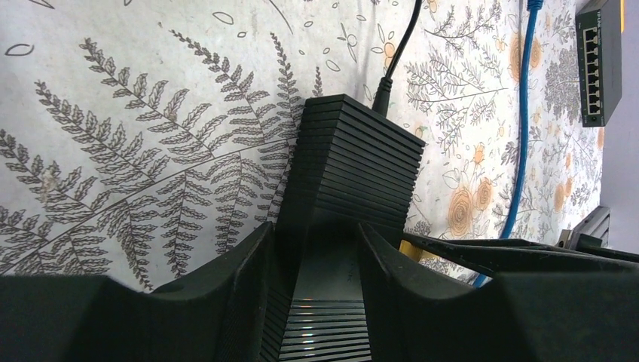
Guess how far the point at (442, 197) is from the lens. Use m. 0.247 m
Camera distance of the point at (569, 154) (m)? 0.441 m
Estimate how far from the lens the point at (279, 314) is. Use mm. 138 mm
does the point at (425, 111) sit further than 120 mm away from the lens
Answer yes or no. Yes
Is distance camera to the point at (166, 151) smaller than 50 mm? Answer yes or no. No
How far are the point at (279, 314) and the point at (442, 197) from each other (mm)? 161 mm
